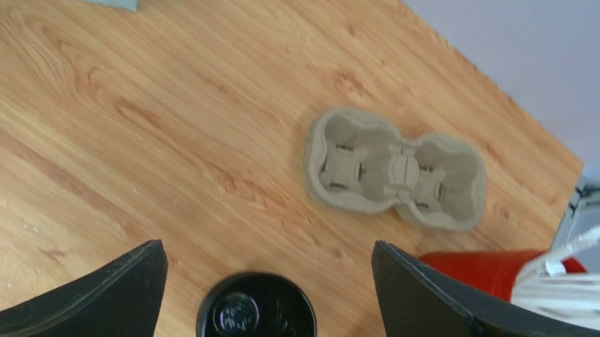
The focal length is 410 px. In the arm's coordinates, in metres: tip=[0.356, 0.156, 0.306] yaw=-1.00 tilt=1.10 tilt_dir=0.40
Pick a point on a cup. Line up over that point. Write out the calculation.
Cup: at (257, 332)
Spot straight below the gripper: (185, 269)
Gap right in the image: about 0.063 m
Gap up in the image: about -0.059 m
Image right, in the arm's axes = (cos(yaw), sin(yaw)) = (cos(-1.00), sin(-1.00)) = (0.540, -0.841)
Image up, in the arm's axes = (-sin(yaw), cos(yaw)) = (0.841, 0.540)
Move = gap right * image right + gap up * image up = 0.063 * (0.540, -0.841) + (-0.059) * (0.841, 0.540) = (-0.016, -0.085) m
Goal = tip + move = (0.356, 0.156) + (-0.016, -0.085) = (0.340, 0.071) m
Length of the move = sqrt((-0.016)^2 + (-0.085)^2) = 0.086 m
Already lined up (within 0.02 m)? 0.086 >= 0.02, so no
